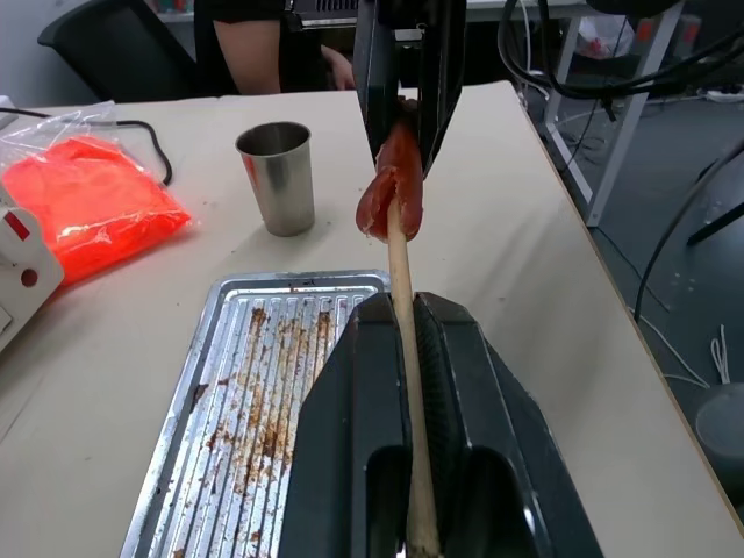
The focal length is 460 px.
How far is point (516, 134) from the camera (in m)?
0.520
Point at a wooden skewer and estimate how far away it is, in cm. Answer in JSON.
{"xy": [422, 541], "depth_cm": 6.4}
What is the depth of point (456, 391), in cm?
6.4
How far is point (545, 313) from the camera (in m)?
0.311
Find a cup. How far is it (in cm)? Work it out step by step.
Location: (287, 215)
Edge pixels: (272, 122), (278, 235)
Size in pixels = sqrt((278 - 272)^2 + (235 - 122)^2) = 113 px
Actual size ≈ 9.5 cm
Distance from the camera = focal length * actual size / size in pixels = 460 * 9.5 / 113 = 38.7 cm
